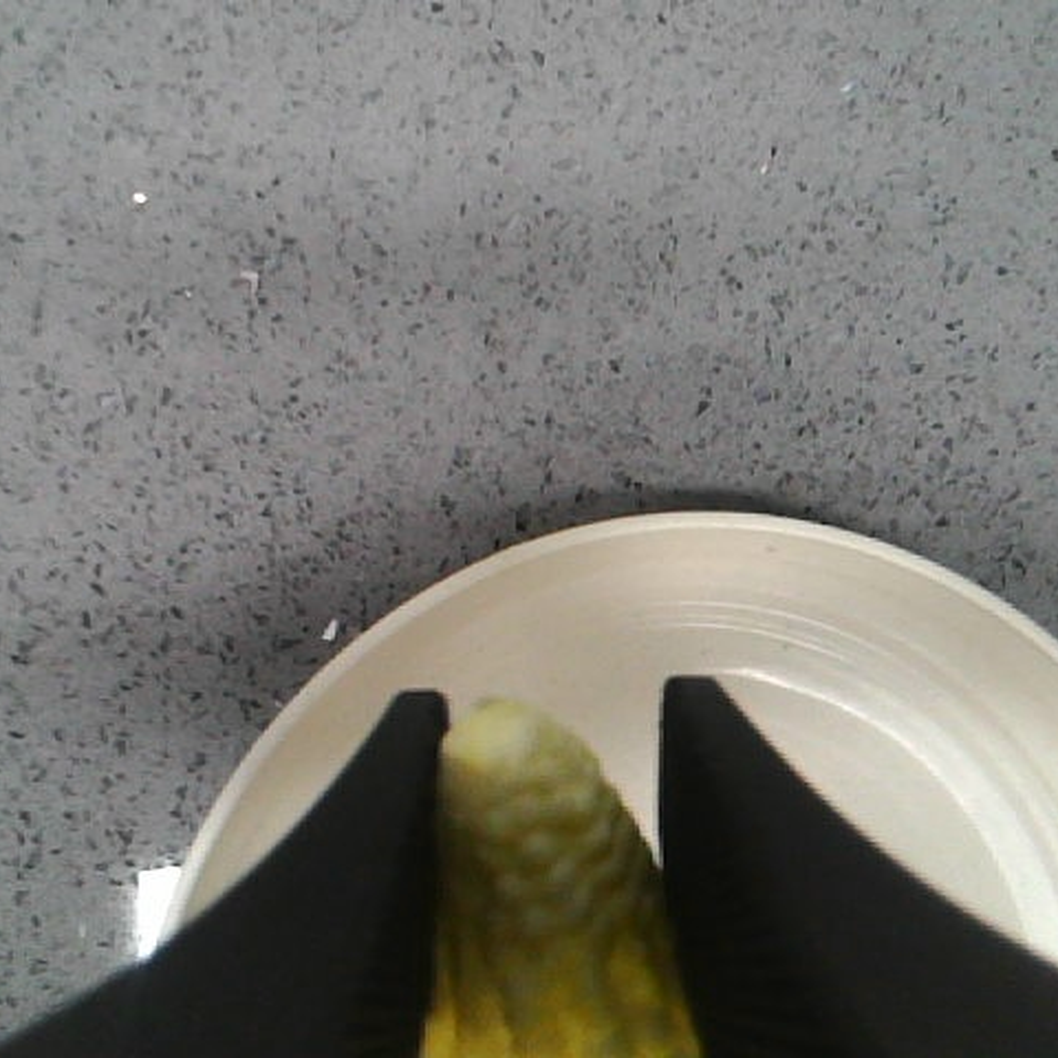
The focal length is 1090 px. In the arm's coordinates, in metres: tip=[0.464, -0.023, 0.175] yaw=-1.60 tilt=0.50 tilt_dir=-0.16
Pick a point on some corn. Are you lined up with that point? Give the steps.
Corn: pixel (558, 968)
Going straight down, the gripper lands at: (554, 756)
Gap right in the image ≈ -0.002 m
Gap up in the image ≈ -0.016 m
Image right, in the arm's axes = (cos(yaw), sin(yaw)) = (cos(-1.60), sin(-1.60)) = (-0.029, -1.000)
Image up, in the arm's axes = (-sin(yaw), cos(yaw)) = (1.000, -0.029)
Move = gap right × image right + gap up × image up = -0.002 × (-0.029, -1.000) + (-0.016) × (1.000, -0.029) = (-0.016, 0.002) m
New position = tip + move = (0.464, -0.023) + (-0.016, 0.002) = (0.448, -0.021) m
Distance to move = √((-0.016)² + 0.002²) = 0.016 m
Lined up (within 0.02 m)? 0.016 < 0.02, so yes
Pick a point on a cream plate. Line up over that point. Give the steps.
Cream plate: pixel (931, 710)
Going straight down, the gripper lands at: (554, 756)
Gap right in the image ≈ 0.082 m
Gap up in the image ≈ -0.003 m
Image right, in the arm's axes = (cos(yaw), sin(yaw)) = (cos(-1.60), sin(-1.60)) = (-0.029, -1.000)
Image up, in the arm's axes = (-sin(yaw), cos(yaw)) = (1.000, -0.029)
Move = gap right × image right + gap up × image up = 0.082 × (-0.029, -1.000) + (-0.003) × (1.000, -0.029) = (-0.005, -0.082) m
New position = tip + move = (0.464, -0.023) + (-0.005, -0.082) = (0.459, -0.105) m
Distance to move = √((-0.005)² + (-0.082)²) = 0.082 m
Lined up before moving (within 0.02 m)? 0.082 ≥ 0.02, so no
